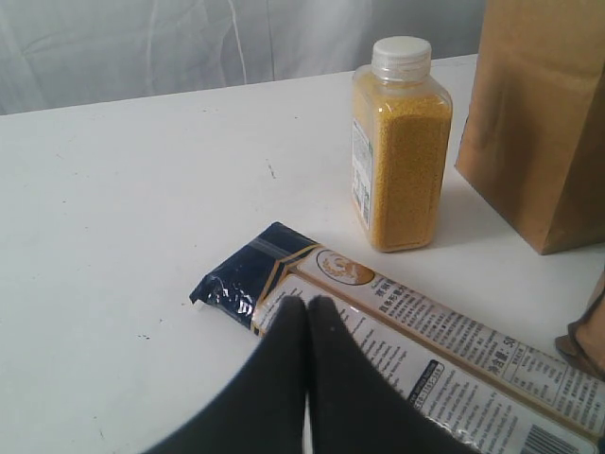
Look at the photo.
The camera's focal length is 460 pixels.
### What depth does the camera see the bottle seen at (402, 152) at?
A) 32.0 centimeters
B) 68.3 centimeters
A) 32.0 centimeters

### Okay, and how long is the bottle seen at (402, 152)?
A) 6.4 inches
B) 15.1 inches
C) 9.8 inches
A) 6.4 inches

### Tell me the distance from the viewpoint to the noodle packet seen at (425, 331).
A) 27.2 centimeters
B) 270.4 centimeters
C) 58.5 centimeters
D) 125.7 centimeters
A) 27.2 centimeters

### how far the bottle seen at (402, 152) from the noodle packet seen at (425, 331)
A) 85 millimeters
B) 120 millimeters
B) 120 millimeters

